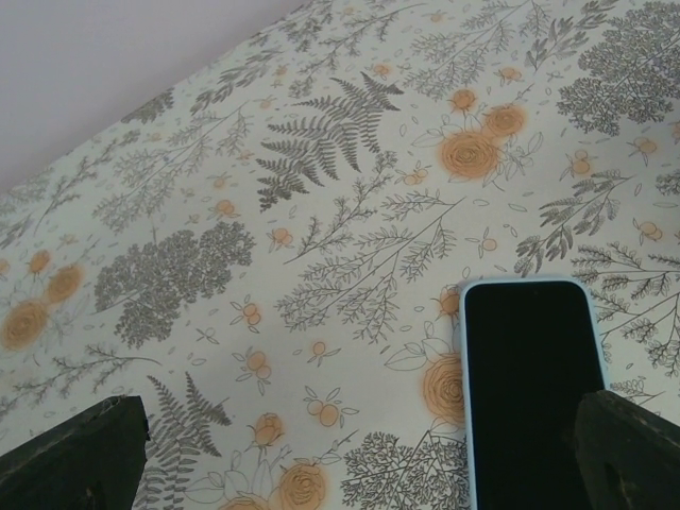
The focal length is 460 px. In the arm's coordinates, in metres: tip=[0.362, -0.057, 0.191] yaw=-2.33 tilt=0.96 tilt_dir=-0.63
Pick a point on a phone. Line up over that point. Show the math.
Phone: pixel (531, 355)
Going straight down, the gripper lands at: (422, 477)
Offset right in the picture ≈ 0.067 m
Offset up in the picture ≈ 0.061 m
Picture right, in the arm's axes = (cos(yaw), sin(yaw)) = (cos(-2.33), sin(-2.33)) = (-0.688, -0.725)
Picture up, in the arm's axes = (-sin(yaw), cos(yaw)) = (0.725, -0.688)
Move = offset right × picture right + offset up × picture up = 0.067 × (-0.688, -0.725) + 0.061 × (0.725, -0.688) = (-0.002, -0.091) m
Target = tip + move = (0.362, -0.057) + (-0.002, -0.091) = (0.360, -0.148) m
Length of the move = √((-0.002)² + (-0.091)²) = 0.091 m
Lined up to begin with (within 0.02 m)? 0.091 ≥ 0.02, so no
